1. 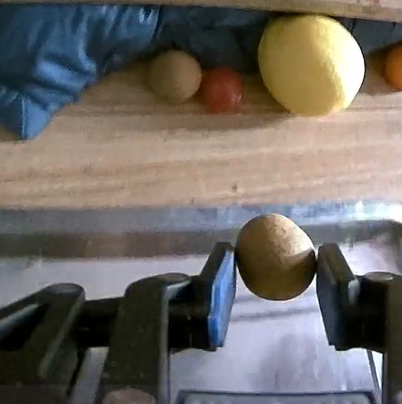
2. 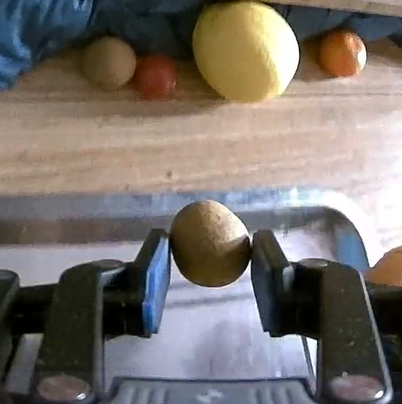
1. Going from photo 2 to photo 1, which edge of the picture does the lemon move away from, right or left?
left
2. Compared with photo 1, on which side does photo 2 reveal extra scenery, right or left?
right
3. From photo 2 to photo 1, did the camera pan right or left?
left
